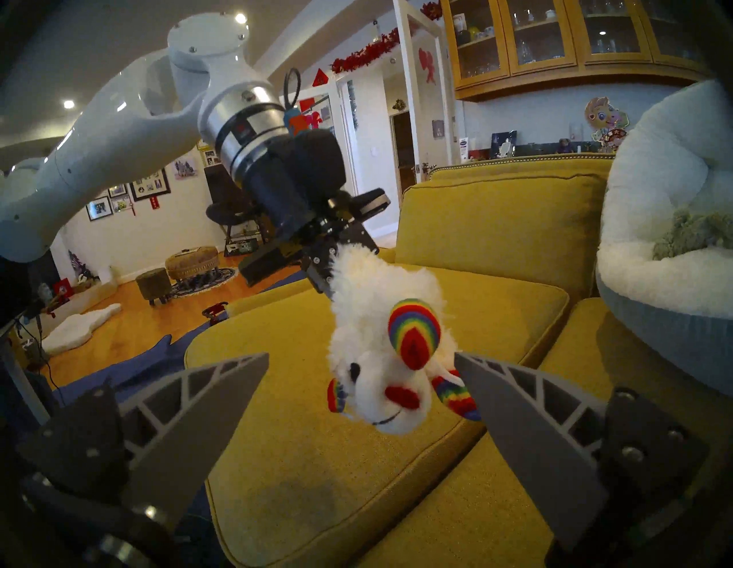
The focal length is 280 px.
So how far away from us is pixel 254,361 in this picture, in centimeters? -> 9.8
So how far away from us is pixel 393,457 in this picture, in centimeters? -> 28.6
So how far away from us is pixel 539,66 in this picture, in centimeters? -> 133.5
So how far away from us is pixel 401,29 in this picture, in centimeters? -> 149.6
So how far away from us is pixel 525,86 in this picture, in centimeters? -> 151.6
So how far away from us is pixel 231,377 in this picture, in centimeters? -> 8.5
